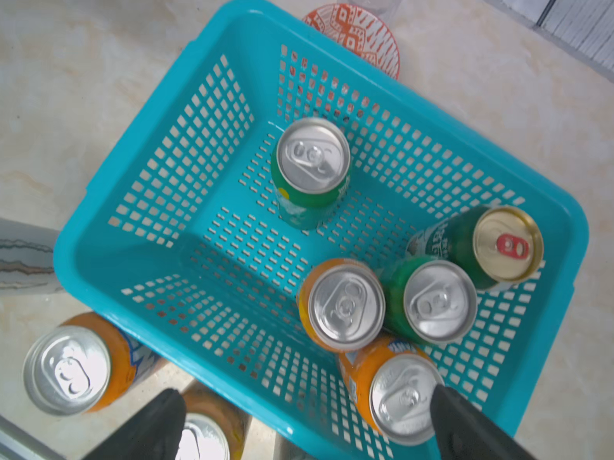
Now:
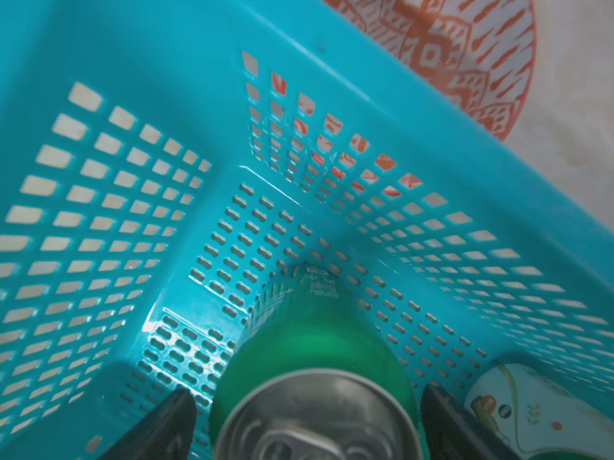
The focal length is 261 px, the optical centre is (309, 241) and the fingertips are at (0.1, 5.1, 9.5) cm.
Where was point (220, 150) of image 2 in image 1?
[260, 110]
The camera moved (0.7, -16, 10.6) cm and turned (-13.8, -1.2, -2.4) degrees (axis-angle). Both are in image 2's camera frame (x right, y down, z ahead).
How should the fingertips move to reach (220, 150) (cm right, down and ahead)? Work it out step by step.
In image 1: (260, 110)
Lens distortion: small, but non-square pixels can throw off triangulation
Depth ≈ 14.9 cm
Right of the camera ≈ -5.1 cm
Down from the camera ≈ -4.9 cm
Offset = (right, down, depth) - fingertips = (-5.1, -4.9, 14.9) - (0.1, 5.1, 9.5) = (-5.2, -10.0, 5.4) cm
Would closing now pinch that exact spot? no
